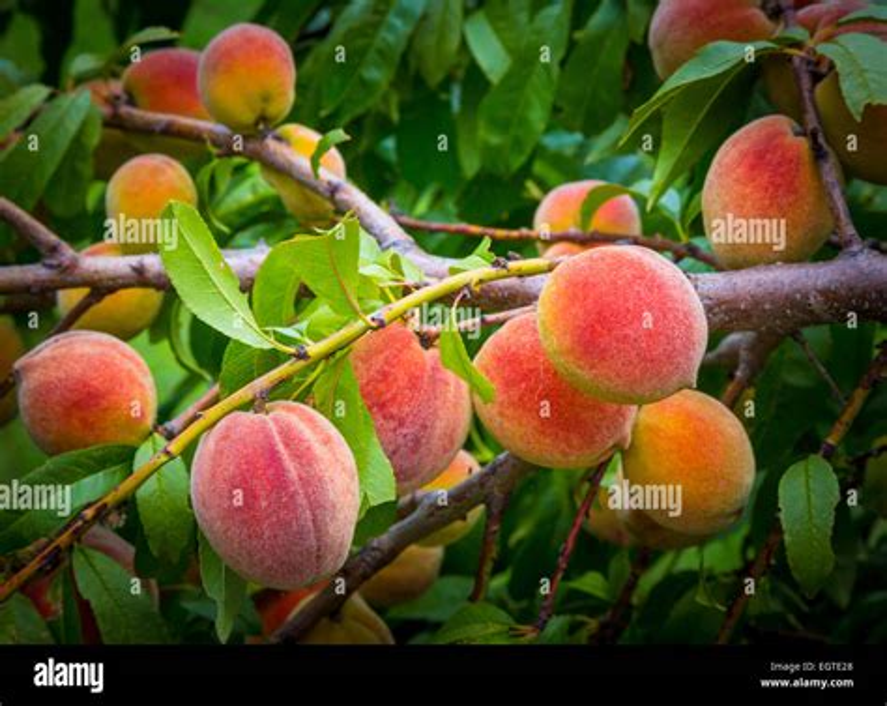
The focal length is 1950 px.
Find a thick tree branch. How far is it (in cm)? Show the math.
Pixel: (401, 542)
Endpoints: (272, 637), (519, 459)
Span in the image = √((519 − 272)² + (637 − 459)²) = 304 px
Actual span ≈ 14.7 cm
Distance from the camera = focal length × actual span / span in the image = 1950 × 14.7 / 304 = 94.3 cm
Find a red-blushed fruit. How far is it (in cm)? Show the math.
Pixel: (277, 495)
Endpoints: (249, 412), (305, 585)
Span in the image = √((305 − 249)² + (585 − 412)²) = 182 px
Actual span ≈ 6.8 cm
Distance from the camera = focal length × actual span / span in the image = 1950 × 6.8 / 182 = 72.9 cm
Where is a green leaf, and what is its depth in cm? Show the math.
Pixel: (356, 431)
Endpoints: (330, 366), (384, 500)
Span in the image = √((384 − 330)² + (500 − 366)²) = 144 px
Actual span ≈ 5.7 cm
Distance from the camera = focal length × actual span / span in the image = 1950 × 5.7 / 144 = 77.2 cm
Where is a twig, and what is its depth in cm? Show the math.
Pixel: (562, 236)
Endpoints: (397, 221), (723, 266)
Span in the image = √((723 − 397)² + (266 − 221)²) = 329 px
Actual span ≈ 16.1 cm
Distance from the camera = focal length × actual span / span in the image = 1950 × 16.1 / 329 = 95.4 cm
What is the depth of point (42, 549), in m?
0.798
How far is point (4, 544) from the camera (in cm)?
81.6
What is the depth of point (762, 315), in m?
0.838
